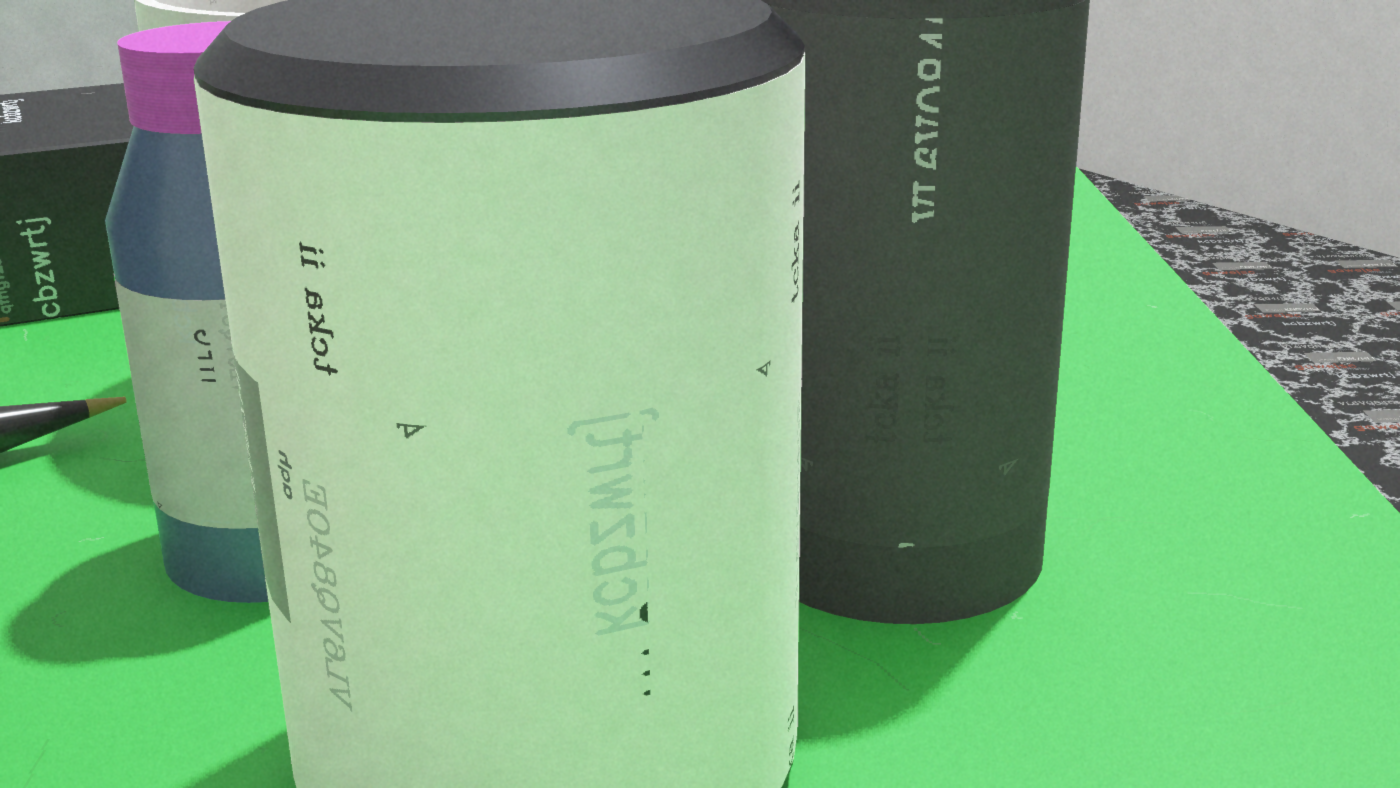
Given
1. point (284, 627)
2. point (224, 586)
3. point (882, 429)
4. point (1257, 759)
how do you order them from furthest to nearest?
point (224, 586) → point (882, 429) → point (1257, 759) → point (284, 627)

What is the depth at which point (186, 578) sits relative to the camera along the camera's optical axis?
0.278m

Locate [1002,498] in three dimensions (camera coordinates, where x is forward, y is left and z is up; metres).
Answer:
(0.261, -0.051, -0.018)

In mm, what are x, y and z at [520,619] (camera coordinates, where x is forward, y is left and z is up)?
(180, 21, -26)

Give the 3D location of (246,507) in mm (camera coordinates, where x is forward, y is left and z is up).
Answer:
(268, 79, -20)

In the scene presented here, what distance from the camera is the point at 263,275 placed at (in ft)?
0.572

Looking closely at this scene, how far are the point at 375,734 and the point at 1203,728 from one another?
126mm

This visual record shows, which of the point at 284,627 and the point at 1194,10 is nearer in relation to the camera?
the point at 284,627

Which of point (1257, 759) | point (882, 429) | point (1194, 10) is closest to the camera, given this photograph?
point (1257, 759)

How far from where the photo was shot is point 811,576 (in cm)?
26.9

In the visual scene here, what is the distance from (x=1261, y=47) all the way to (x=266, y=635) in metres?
3.637

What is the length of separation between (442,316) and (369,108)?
2.3 cm

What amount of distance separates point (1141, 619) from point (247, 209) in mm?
168

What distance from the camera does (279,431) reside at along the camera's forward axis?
0.183 meters

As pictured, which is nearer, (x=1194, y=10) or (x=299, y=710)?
(x=299, y=710)

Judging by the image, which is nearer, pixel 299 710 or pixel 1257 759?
pixel 299 710

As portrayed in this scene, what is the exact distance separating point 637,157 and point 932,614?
0.421ft

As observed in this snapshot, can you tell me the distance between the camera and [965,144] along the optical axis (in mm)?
233

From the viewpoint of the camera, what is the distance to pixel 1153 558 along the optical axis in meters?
0.285

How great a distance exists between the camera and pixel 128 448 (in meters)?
0.337

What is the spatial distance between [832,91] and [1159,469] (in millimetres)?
130

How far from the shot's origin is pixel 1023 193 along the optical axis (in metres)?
0.240

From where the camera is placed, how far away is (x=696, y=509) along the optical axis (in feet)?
0.602
